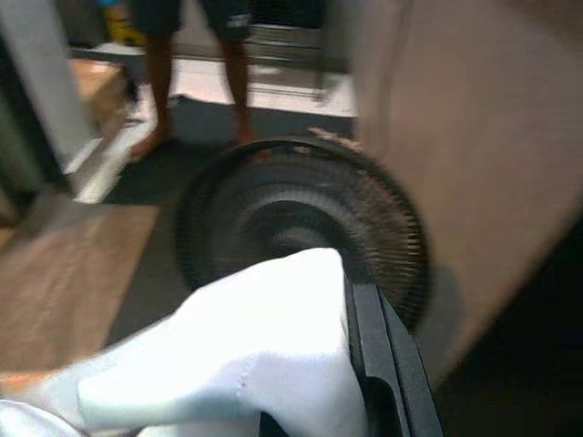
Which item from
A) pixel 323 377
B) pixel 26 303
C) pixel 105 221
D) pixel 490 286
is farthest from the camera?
pixel 105 221

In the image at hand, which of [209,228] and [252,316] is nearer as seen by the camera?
[252,316]

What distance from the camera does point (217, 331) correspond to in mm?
79

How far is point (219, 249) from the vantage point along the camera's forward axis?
1.636 ft

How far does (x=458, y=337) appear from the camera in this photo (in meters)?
0.471

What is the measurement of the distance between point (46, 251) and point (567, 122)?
117.3cm

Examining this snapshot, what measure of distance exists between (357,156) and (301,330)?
32.7 centimetres

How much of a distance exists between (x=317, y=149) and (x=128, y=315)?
0.745 metres

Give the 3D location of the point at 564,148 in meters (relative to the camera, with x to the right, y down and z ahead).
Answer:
(0.228, -0.055, 0.310)

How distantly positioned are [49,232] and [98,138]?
38.0cm

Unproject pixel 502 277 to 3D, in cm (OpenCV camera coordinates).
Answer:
(22.2, 6.7, 39.0)

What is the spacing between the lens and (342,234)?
0.432 m

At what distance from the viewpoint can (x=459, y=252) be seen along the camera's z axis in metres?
0.488

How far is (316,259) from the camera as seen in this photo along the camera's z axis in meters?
0.100

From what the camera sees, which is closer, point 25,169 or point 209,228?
point 209,228

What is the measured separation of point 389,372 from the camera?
6.7cm

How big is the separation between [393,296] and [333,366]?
396 millimetres

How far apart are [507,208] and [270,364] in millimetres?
397

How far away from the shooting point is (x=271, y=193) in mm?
440

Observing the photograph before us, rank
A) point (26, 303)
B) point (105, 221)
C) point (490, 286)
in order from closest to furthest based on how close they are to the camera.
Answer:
point (490, 286)
point (26, 303)
point (105, 221)

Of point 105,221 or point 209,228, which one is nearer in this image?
point 209,228

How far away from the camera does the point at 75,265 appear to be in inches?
39.37

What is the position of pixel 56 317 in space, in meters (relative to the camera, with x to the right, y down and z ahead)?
(-0.574, 0.251, 0.896)
